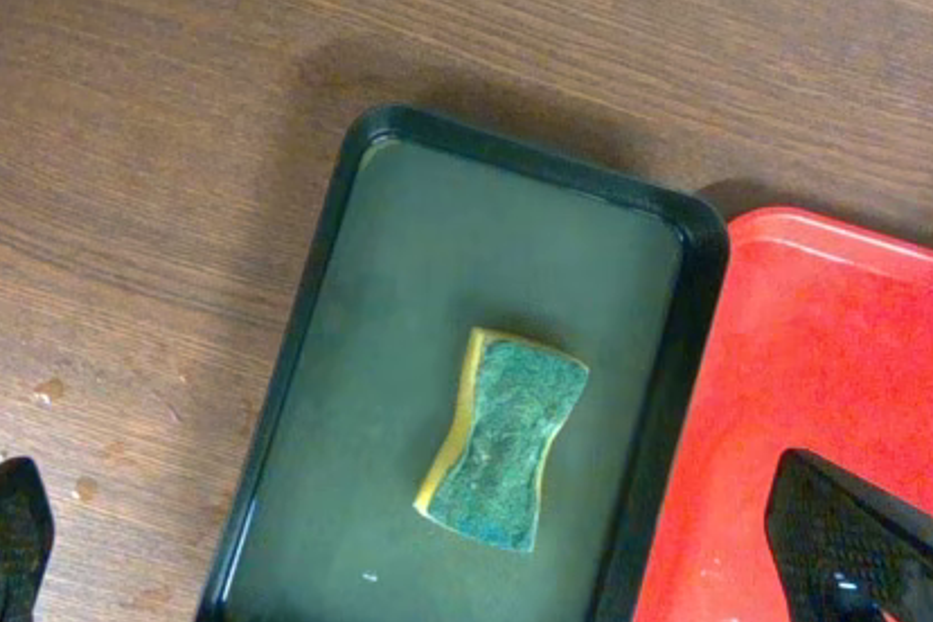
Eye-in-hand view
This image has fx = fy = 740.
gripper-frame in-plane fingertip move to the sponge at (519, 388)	Right: 50 mm / down: 144 mm.
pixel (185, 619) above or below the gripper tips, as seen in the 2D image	Below.
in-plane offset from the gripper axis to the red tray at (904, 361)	Right: 259 mm / down: 156 mm.
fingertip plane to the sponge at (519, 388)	207 mm.
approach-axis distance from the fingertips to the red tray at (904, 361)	244 mm.
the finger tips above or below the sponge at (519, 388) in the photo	Below.
